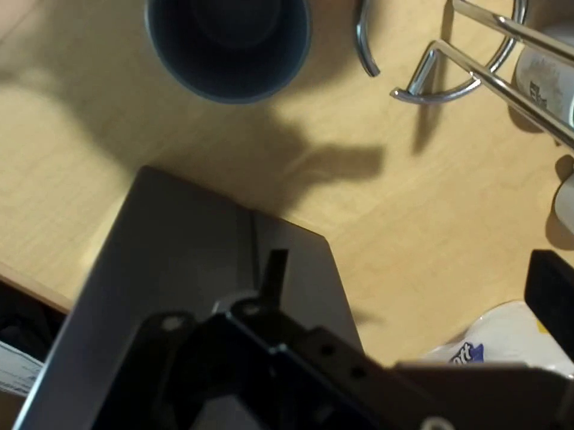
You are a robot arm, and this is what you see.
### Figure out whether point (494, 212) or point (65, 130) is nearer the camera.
Point (65, 130).

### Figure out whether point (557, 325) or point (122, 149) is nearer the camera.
Point (557, 325).

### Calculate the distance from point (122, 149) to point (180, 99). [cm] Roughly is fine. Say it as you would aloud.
Seven centimetres.

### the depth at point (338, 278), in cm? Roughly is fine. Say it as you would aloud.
Forty centimetres.

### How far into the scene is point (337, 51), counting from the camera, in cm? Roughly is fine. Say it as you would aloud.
Thirty-five centimetres.

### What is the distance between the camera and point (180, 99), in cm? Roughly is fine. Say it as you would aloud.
Thirty-six centimetres.

